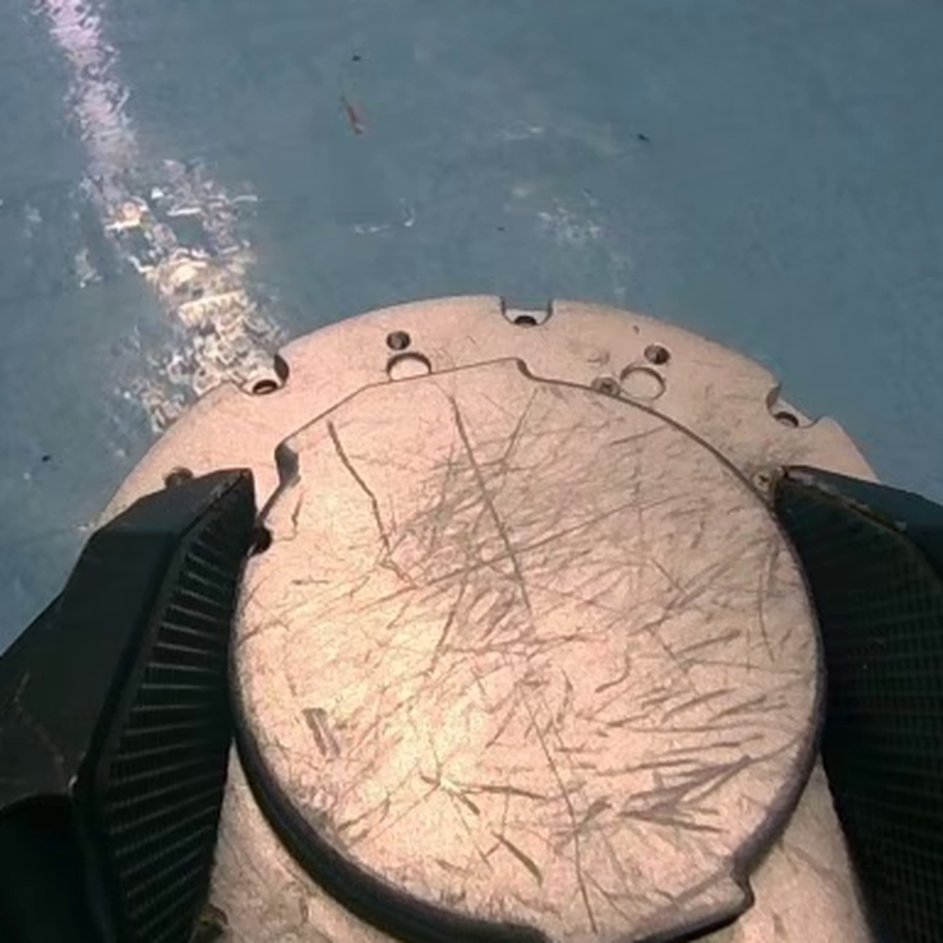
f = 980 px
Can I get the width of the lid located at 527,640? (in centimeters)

5.2cm

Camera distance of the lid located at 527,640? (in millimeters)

88mm

